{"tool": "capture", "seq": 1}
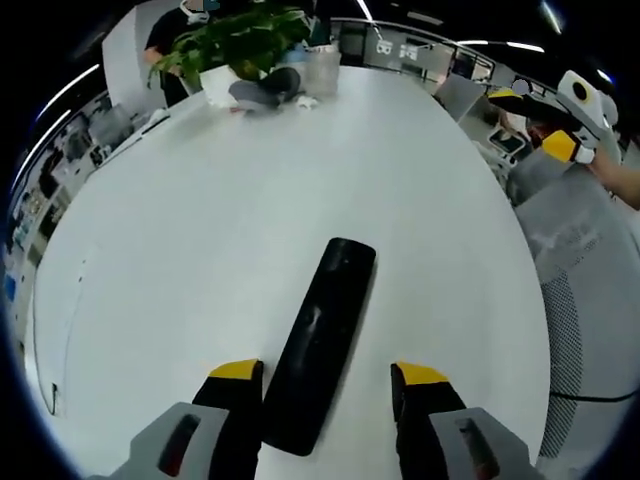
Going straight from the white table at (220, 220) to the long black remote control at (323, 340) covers 15 centimetres.
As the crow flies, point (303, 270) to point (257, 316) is 5 centimetres.
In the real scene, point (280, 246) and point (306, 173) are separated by 10 centimetres, point to point.
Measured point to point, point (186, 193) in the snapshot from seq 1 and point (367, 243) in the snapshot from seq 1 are 22 centimetres apart.
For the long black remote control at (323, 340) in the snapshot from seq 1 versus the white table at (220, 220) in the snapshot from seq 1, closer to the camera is the long black remote control.
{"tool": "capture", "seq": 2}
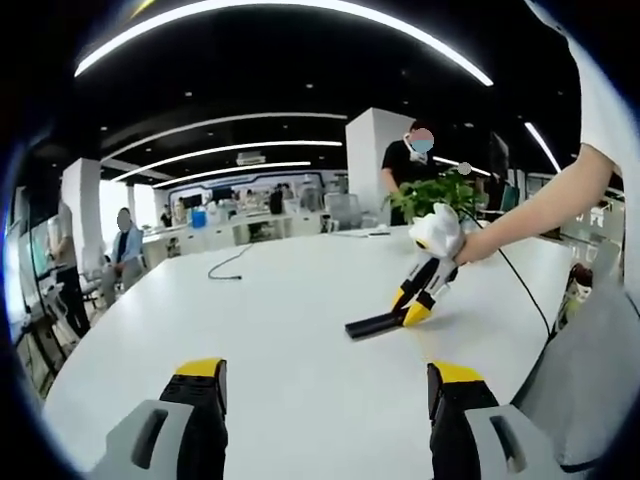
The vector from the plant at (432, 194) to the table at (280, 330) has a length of 68 centimetres.
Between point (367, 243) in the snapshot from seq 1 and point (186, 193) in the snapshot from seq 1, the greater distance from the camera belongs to point (186, 193) in the snapshot from seq 1.
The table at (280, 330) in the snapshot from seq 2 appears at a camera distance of 35 centimetres.
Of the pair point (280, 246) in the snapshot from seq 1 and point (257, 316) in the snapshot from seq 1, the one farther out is point (280, 246) in the snapshot from seq 1.
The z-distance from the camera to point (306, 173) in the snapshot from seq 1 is 23 centimetres.
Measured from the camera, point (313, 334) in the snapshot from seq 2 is 33 centimetres away.
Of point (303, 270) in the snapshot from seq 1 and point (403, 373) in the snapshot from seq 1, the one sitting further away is point (303, 270) in the snapshot from seq 1.
